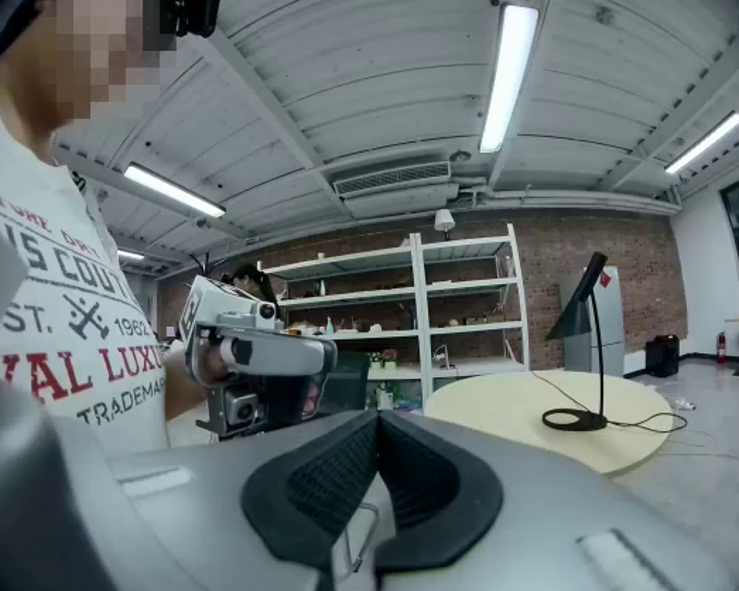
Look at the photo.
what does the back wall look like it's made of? it looks like it's made of brick.
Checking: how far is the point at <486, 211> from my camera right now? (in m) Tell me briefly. Depth: 2.60 meters.
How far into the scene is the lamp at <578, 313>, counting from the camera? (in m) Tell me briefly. 0.46 meters, roughly.
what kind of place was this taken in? an indoor workshop or lab-like room
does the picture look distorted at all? yes, it has a wide fisheye look that bends the straight lines.
